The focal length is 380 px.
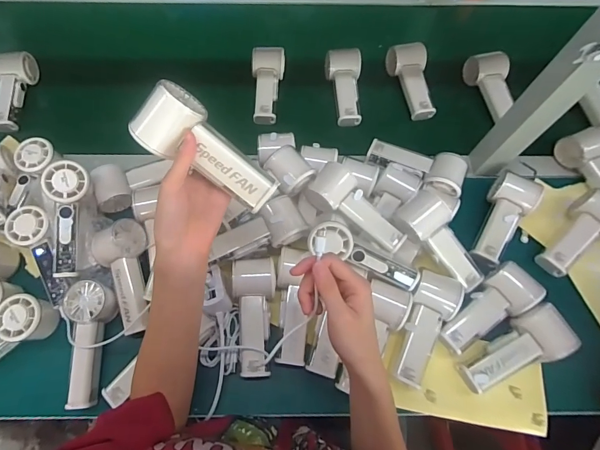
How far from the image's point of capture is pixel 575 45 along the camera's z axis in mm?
448

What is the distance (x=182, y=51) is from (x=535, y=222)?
3.101ft

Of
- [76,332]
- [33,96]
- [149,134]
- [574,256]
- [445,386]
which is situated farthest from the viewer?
[33,96]

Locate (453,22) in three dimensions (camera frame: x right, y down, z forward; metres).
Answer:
(0.361, -0.487, 0.912)

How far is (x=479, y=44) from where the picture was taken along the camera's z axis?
35.72 inches

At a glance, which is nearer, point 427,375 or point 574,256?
point 427,375

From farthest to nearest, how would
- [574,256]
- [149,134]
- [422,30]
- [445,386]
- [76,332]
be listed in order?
[422,30] → [574,256] → [445,386] → [76,332] → [149,134]

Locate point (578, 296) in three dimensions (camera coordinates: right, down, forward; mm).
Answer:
(407, 104, 609)

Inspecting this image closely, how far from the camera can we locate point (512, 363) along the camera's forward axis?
0.523 meters

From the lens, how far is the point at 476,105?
0.748m

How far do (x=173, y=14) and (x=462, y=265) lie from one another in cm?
92.5

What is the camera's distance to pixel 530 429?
20.96 inches

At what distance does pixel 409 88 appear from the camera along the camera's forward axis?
2.309ft

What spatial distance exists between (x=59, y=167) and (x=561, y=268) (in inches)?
28.19

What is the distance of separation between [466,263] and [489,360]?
0.416 ft

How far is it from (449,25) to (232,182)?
0.821m

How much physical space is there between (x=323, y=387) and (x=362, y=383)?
0.460 feet

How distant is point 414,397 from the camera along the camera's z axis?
0.523 m

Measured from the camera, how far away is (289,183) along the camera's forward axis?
0.528 meters

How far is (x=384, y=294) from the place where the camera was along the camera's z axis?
1.756ft

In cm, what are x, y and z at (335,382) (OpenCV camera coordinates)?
(4.3, 20.2, 50.7)

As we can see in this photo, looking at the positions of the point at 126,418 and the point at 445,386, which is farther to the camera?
the point at 445,386

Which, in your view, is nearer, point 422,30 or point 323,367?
point 323,367
